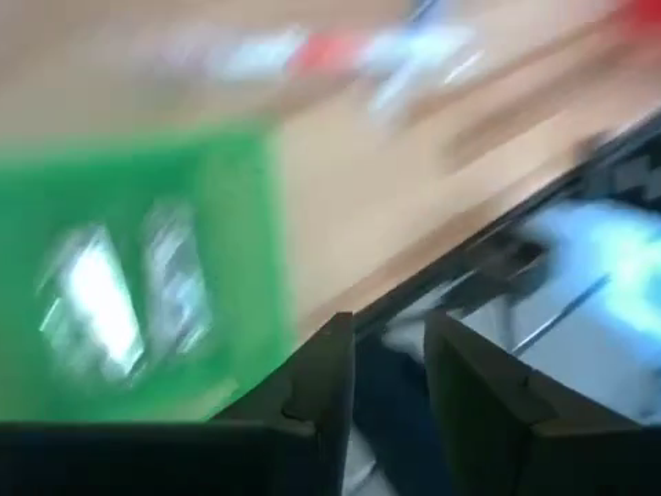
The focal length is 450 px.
1. Is the green basket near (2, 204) left or right of the robot hand?
Hmm, left.
2. Is the gripper going to be short of the green basket even after moving 0.2 meters in the direction it points? Reply YES or NO.
NO
3. Should the arm shift up or down, in the image from its camera, to be aimed at the green basket?
In the picture, up.
